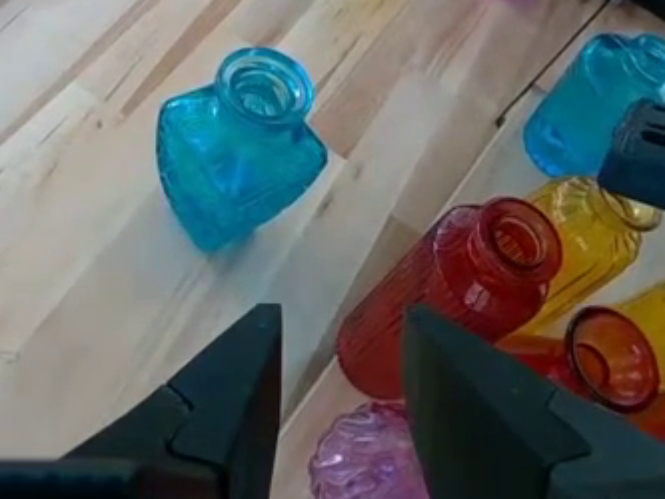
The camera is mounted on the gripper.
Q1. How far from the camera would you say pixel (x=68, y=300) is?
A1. ~0.345 metres

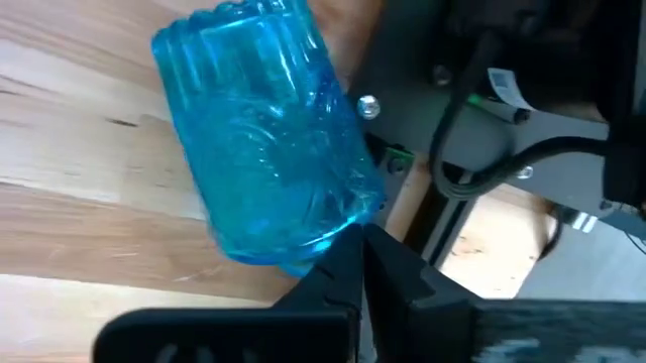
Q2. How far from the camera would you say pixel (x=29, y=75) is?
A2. ~0.122 metres

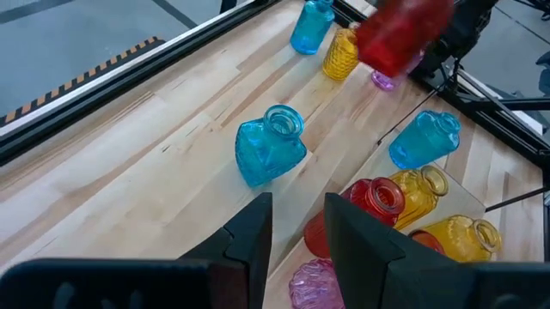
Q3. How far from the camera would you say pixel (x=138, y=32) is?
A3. ~1.606 metres

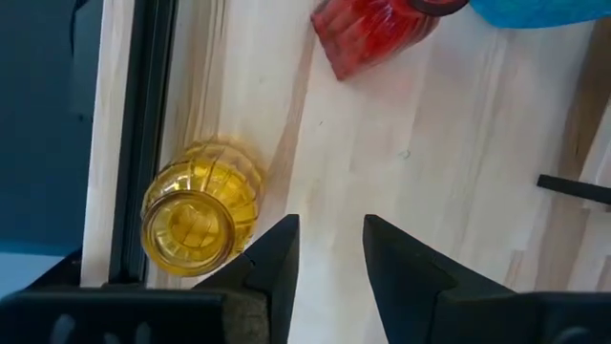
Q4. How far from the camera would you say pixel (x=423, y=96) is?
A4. ~0.240 metres

